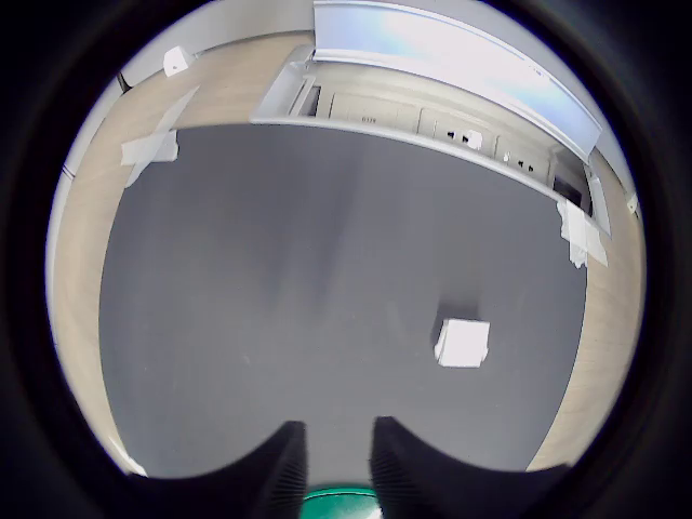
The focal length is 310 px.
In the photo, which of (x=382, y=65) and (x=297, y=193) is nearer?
(x=297, y=193)

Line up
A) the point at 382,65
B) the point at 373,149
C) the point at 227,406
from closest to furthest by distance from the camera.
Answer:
the point at 227,406 → the point at 373,149 → the point at 382,65

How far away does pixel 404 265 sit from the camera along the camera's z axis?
0.158 meters

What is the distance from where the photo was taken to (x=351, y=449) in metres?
0.140

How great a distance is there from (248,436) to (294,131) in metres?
0.190

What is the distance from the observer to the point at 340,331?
0.500 feet

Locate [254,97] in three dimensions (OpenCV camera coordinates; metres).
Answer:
(-0.072, -0.129, 0.182)

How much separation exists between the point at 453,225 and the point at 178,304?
167 mm

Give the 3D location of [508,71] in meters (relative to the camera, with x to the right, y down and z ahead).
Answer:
(0.139, -0.171, 0.152)

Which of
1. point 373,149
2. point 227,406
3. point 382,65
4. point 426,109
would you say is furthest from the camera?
point 426,109

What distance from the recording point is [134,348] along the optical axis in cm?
14.8

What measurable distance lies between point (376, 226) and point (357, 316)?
0.048 metres

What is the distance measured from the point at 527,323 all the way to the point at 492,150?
0.205 meters

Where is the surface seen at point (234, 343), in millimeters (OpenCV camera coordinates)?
(-62, 41, 151)

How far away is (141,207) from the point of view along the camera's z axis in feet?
0.549

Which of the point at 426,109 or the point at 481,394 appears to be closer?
the point at 481,394

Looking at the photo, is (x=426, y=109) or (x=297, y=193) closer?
(x=297, y=193)

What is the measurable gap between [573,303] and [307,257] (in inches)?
7.38

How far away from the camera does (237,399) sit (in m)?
0.145

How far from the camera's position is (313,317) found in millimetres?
154

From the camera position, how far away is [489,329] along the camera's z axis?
0.496ft

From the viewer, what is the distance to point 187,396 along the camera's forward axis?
0.144 meters

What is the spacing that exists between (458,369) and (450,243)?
0.069 metres
